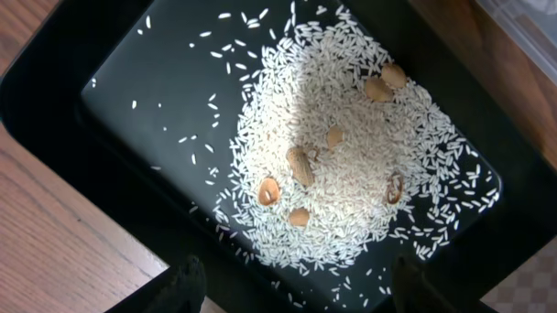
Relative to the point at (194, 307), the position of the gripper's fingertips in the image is higher.
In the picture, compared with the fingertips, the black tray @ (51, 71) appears higher.
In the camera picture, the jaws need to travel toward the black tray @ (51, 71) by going up.
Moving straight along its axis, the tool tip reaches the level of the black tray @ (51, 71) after 4 inches.
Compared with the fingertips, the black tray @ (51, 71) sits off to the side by 5 inches to the left.
